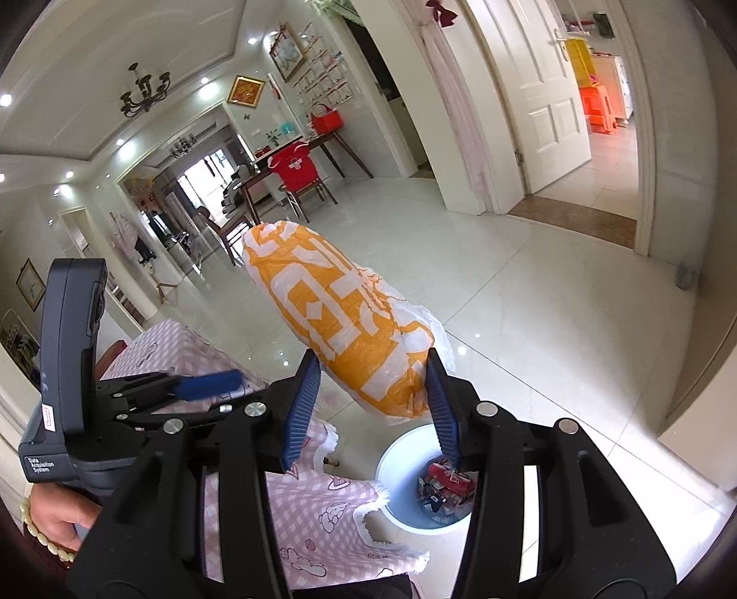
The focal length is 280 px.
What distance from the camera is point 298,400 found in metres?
0.080

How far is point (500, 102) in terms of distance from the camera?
3.853 feet

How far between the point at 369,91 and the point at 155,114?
332.3 centimetres

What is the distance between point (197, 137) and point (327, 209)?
3.453 m

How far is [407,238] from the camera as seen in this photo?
1710 millimetres

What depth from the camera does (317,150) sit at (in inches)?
137.27

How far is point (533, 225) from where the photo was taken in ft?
4.180

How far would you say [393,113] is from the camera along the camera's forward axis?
233.2 centimetres

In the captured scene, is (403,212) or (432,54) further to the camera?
(403,212)

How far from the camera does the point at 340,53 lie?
76.05 inches

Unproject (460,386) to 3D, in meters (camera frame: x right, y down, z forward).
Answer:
(0.030, 0.033, 0.085)

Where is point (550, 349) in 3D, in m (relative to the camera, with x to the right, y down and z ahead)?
(0.587, 0.210, 0.776)

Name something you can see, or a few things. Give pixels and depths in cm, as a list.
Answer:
- orange-and-white plastic bag (341,318): 10.7 cm
- pink checked cloth (300,521): 30.3 cm
- white bin (395,461): 54.4 cm
- floor (552,332): 81.6 cm

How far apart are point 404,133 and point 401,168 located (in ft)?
1.181

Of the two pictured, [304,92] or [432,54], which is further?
[304,92]

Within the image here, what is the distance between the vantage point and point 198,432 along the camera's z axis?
0.203 ft

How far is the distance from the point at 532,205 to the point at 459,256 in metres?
0.591

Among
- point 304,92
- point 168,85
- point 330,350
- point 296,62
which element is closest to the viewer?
point 330,350
